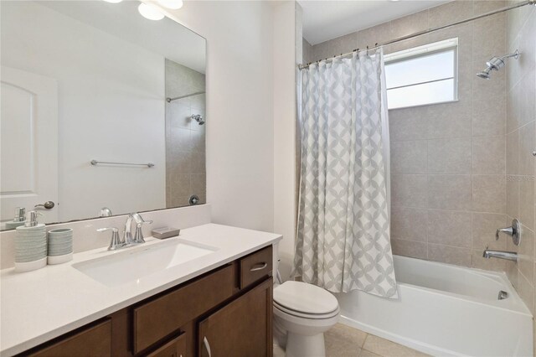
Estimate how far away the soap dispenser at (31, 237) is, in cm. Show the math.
Edge pixels: (30, 211), (30, 271)
Actual span ~ 19.7 cm
Apparent span = 271 - 211 = 60 px
Focal length ~ 240 px
Distance from the camera = focal length * actual span / apparent span = 240 * 19.7 / 60 = 78.8 cm
